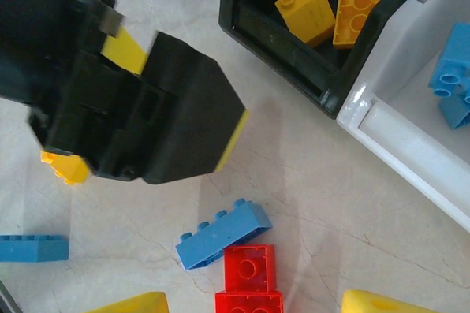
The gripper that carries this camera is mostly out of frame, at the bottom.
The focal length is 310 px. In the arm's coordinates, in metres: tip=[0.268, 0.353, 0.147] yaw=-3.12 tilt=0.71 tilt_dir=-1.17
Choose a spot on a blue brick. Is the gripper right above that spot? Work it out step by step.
Blue brick: at (224, 233)
Where the gripper would land: (311, 274)
Error right in the image ≈ -0.053 m
Error up in the image ≈ 0.028 m
Image right, in the arm's axes = (cos(yaw), sin(yaw)) = (cos(-3.12), sin(-3.12)) = (-1.000, -0.022)
Image up, in the arm's axes = (-sin(yaw), cos(yaw)) = (0.022, -1.000)
Move = error right * image right + error up * image up = -0.053 * (-1.000, -0.022) + 0.028 * (0.022, -1.000) = (0.054, -0.027) m
Target = tip + move = (0.268, 0.353) + (0.054, -0.027) = (0.322, 0.326) m
Length of the move = sqrt(0.054^2 + (-0.027)^2) = 0.060 m
Lined up (within 0.02 m)? 0.060 >= 0.02, so no
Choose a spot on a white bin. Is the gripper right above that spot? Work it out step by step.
White bin: at (426, 158)
Where the gripper would land: (311, 274)
Error right in the image ≈ 0.070 m
Error up in the image ≈ 0.064 m
Image right, in the arm's axes = (cos(yaw), sin(yaw)) = (cos(-3.12), sin(-3.12)) = (-1.000, -0.022)
Image up, in the arm's axes = (-sin(yaw), cos(yaw)) = (0.022, -1.000)
Move = error right * image right + error up * image up = 0.070 * (-1.000, -0.022) + 0.064 * (0.022, -1.000) = (-0.069, -0.066) m
Target = tip + move = (0.268, 0.353) + (-0.069, -0.066) = (0.199, 0.287) m
Length of the move = sqrt((-0.069)^2 + (-0.066)^2) = 0.095 m
Lined up (within 0.02 m)? 0.095 >= 0.02, so no
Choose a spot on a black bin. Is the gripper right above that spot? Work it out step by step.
Black bin: at (315, 75)
Where the gripper would land: (311, 274)
Error right in the image ≈ 0.015 m
Error up in the image ≈ 0.127 m
Image right, in the arm's axes = (cos(yaw), sin(yaw)) = (cos(-3.12), sin(-3.12)) = (-1.000, -0.022)
Image up, in the arm's axes = (-sin(yaw), cos(yaw)) = (0.022, -1.000)
Move = error right * image right + error up * image up = 0.015 * (-1.000, -0.022) + 0.127 * (0.022, -1.000) = (-0.012, -0.127) m
Target = tip + move = (0.268, 0.353) + (-0.012, -0.127) = (0.256, 0.226) m
Length of the move = sqrt((-0.012)^2 + (-0.127)^2) = 0.128 m
Lined up (within 0.02 m)? 0.128 >= 0.02, so no
